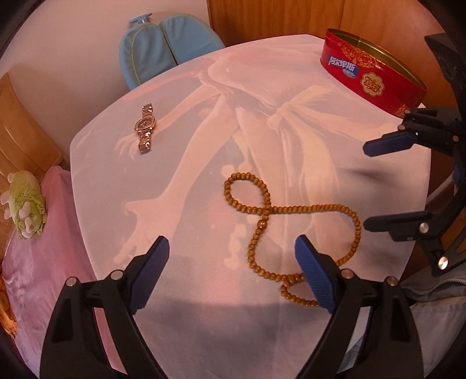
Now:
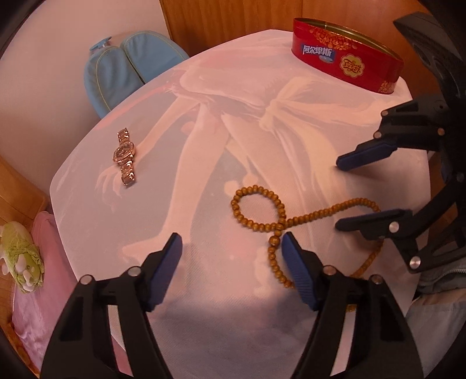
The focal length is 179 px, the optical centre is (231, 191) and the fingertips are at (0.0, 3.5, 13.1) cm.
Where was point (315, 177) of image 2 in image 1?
[303, 177]
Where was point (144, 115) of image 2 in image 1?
[170, 94]
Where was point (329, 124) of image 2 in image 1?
[333, 134]
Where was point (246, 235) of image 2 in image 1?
[230, 211]
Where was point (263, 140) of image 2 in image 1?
[266, 136]
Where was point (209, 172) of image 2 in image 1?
[213, 154]
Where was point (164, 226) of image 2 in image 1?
[165, 191]
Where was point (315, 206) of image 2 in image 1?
[296, 202]
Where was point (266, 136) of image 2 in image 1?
[270, 133]
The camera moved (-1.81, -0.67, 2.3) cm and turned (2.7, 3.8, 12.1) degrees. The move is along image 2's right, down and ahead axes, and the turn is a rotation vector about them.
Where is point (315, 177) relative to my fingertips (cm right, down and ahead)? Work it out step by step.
Match in image 1: (303, 177)
Lens distortion: too large to triangulate
Estimated depth ≈ 14.6 cm
Right of the camera ≈ 7.4 cm
Down from the camera ≈ -1.2 cm
From the fingertips = (right, down, depth) − fingertips = (7.4, -1.2, 14.6) − (0.0, 3.5, 13.1) = (7.4, -4.7, 1.5) cm
Between the fingers? no
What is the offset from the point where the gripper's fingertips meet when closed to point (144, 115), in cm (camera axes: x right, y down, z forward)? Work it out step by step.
Match in image 1: (170, 94)
Lens distortion: too large to triangulate
Estimated depth ≈ 21.9 cm
Right of the camera ≈ -12.5 cm
Down from the camera ≈ -11.0 cm
From the fingertips = (right, down, depth) − fingertips = (-12.5, -11.0, 21.9) − (0.0, 3.5, 13.1) = (-12.5, -14.5, 8.8) cm
Between the fingers? no
